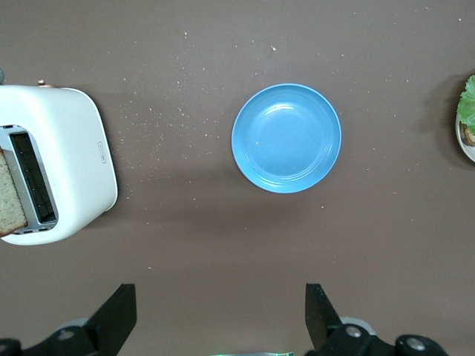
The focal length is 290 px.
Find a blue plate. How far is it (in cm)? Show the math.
Location: (286, 130)
Opposite edges: (231, 138), (341, 138)
Apparent size = 341 - 231 = 110 px
Real size ≈ 19.7 cm
Depth = focal length · real size / apparent size = 290 · 19.7 / 110 = 51.9 cm
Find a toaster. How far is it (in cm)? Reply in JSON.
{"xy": [53, 141], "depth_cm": 38.1}
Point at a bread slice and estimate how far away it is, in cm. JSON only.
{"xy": [12, 215], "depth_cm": 38.2}
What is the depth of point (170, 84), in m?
0.513
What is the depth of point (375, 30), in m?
0.496
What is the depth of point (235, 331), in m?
0.646
